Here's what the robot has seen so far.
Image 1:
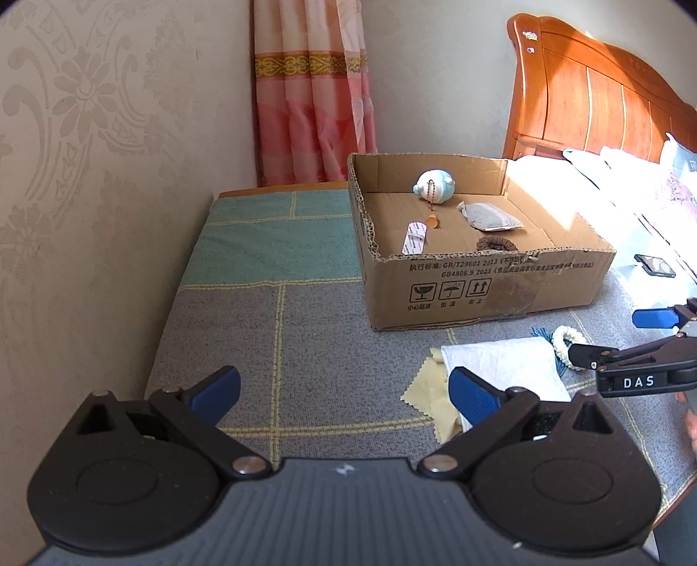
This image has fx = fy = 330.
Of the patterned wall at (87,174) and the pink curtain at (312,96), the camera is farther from the pink curtain.
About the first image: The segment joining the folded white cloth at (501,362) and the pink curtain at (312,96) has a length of 76.1 centimetres.
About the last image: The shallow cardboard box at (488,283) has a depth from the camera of 24.2 centimetres.
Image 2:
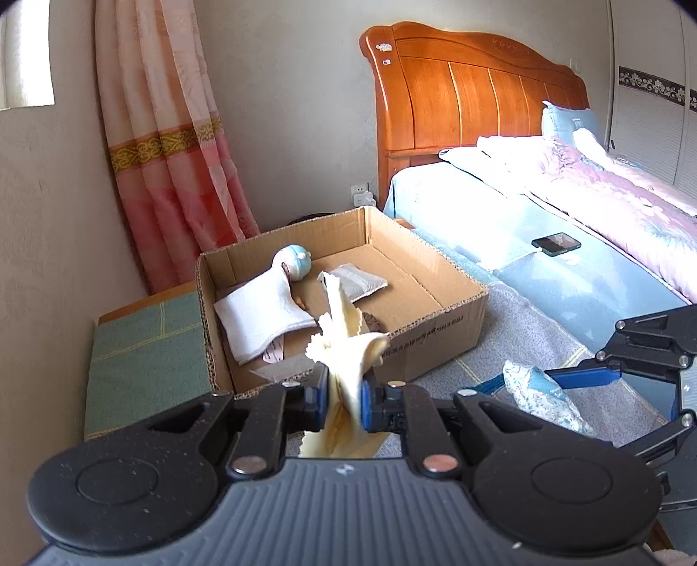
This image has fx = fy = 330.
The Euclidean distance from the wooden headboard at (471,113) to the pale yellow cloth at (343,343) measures 142.2 centimetres.
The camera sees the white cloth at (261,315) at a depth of 33.7 centimetres.
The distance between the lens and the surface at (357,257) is 46.1 centimetres.
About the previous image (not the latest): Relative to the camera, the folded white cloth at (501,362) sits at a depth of 21.7 centimetres.
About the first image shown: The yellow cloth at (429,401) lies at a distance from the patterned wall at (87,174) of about 30.4 centimetres.
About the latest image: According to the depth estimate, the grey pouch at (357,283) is 36.9 centimetres from the camera.
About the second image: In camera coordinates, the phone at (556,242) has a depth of 70.4 centimetres.
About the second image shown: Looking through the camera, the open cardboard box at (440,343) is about 28.2 centimetres away.
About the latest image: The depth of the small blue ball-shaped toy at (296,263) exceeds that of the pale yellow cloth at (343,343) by 25.6 centimetres.
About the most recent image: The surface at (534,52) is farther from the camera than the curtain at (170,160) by 56.9 centimetres.
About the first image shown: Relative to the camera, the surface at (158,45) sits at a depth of 23.0 centimetres.
